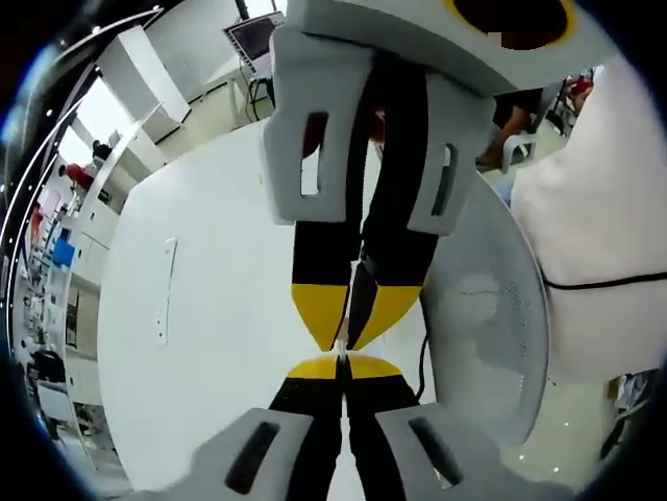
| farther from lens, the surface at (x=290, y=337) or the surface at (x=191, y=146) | the surface at (x=191, y=146) |
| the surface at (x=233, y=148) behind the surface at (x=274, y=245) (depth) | 18.6 cm |
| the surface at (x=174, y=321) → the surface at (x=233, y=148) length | 55.5 cm |
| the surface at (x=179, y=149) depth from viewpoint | 228.8 cm |
